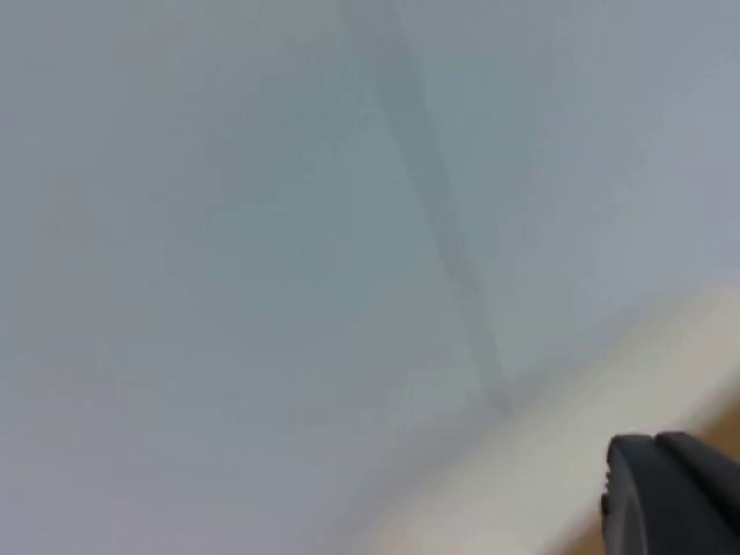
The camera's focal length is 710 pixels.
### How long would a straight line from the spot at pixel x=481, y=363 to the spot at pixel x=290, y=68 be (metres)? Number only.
0.280

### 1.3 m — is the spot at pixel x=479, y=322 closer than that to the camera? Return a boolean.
True

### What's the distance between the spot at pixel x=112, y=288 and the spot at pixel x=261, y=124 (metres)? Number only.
0.126

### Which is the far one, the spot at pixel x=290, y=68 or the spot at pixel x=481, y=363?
spot at pixel x=481, y=363

